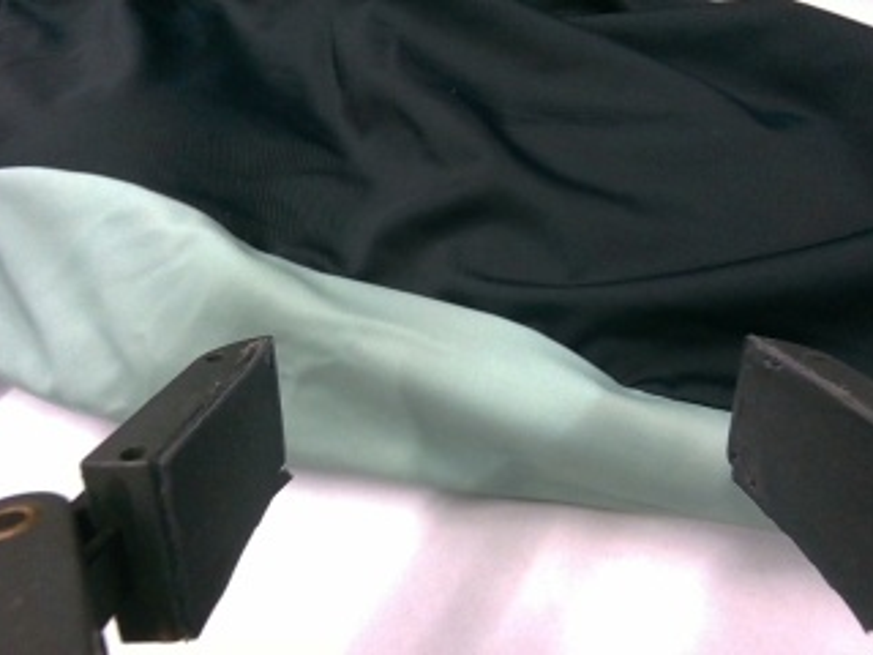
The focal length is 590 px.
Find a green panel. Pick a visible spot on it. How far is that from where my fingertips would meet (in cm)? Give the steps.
Where the fingertips would meet: pixel (511, 367), depth ≈ 11.4 cm
Green panel: pixel (334, 369), depth ≈ 14.5 cm
Ahead = object depth - fingertip depth = 14.5 - 11.4 = 3.1 cm
Right of the fingertips ≈ -4.1 cm
Down from the fingertips ≈ 0.3 cm
Total distance = √(ahead² + right² + down²) = √(3.1² + (-4.1)² + 0.3²) = 5.1 cm
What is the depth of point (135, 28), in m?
0.209
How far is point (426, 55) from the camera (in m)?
0.185
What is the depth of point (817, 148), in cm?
16.5
